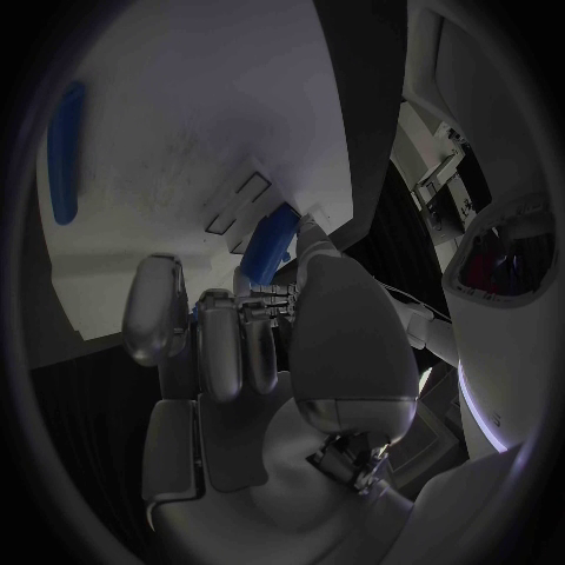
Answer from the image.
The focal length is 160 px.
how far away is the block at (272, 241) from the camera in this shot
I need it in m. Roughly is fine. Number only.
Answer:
0.13
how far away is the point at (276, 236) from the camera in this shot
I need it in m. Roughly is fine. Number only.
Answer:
0.13
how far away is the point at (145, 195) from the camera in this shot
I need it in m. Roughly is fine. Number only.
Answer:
0.07
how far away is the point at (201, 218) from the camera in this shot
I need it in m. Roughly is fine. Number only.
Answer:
0.12
